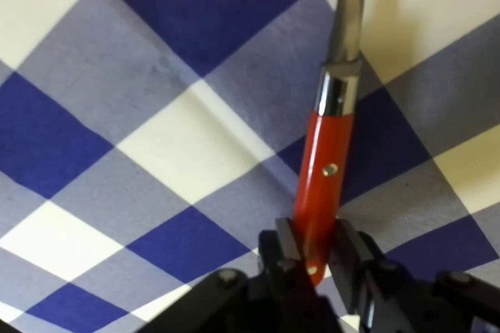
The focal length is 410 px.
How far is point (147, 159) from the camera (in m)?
0.160
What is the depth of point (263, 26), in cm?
12.6
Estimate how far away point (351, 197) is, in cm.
17.7
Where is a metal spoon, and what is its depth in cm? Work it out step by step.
Pixel: (324, 150)
Endpoints: (305, 136), (350, 144)
Size in the image = √((350 - 305)² + (144 - 136)²) = 46 px
Actual size ≈ 1.5 cm
Depth = focal length × actual size / size in the image = 410 × 1.5 / 46 = 13.4 cm
